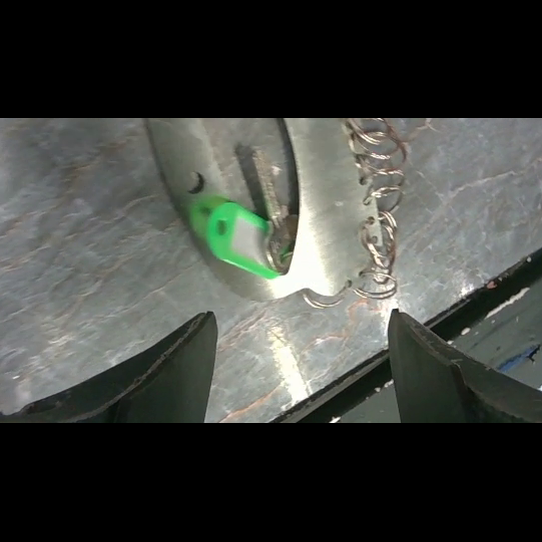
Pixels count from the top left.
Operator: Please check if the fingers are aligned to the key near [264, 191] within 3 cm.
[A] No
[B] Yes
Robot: B
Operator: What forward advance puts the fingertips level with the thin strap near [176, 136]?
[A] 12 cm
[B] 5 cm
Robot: B
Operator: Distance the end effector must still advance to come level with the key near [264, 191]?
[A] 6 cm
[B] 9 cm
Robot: A
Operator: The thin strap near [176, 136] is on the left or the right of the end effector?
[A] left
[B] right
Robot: A
